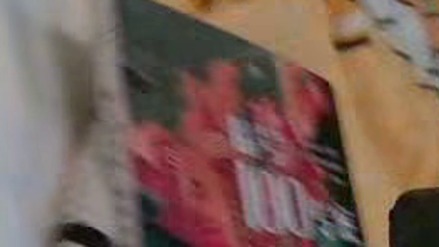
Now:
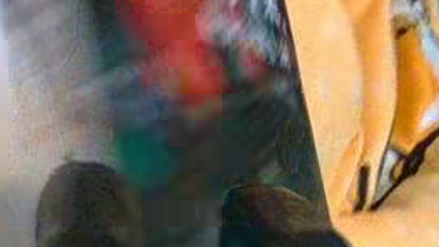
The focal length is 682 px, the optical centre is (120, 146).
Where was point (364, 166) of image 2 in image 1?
out of view
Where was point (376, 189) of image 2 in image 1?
out of view
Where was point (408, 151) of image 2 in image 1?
out of view
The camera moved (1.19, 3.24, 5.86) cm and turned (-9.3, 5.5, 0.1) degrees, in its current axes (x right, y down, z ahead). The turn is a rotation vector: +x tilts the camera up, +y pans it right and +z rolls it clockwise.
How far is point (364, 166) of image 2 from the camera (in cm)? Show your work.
Match in image 1: out of view, so can't triangulate
Depth by eye ~ 30.7 cm
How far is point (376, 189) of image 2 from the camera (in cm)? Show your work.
Match in image 1: out of view, so can't triangulate
Depth by eye ~ 31.4 cm
